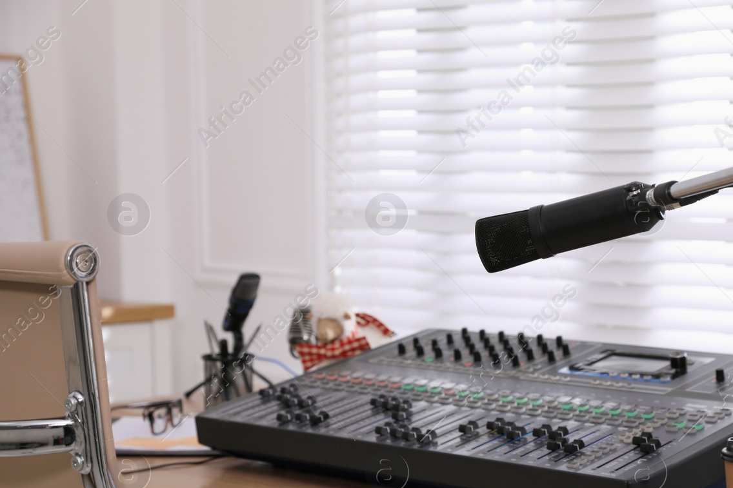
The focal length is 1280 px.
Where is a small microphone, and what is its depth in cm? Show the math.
Location: (565, 225)
Opposite edges: (478, 247), (662, 208)
Size in pixels = √((662 − 478)² + (247 − 208)²) = 188 px
True size ≈ 16.6 cm
Distance from the camera = focal length × true size ÷ size in pixels = 1280 × 16.6 ÷ 188 = 113.0 cm
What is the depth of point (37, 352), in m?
1.082
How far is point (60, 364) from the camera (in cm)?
107.1
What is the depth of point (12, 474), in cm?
111.3
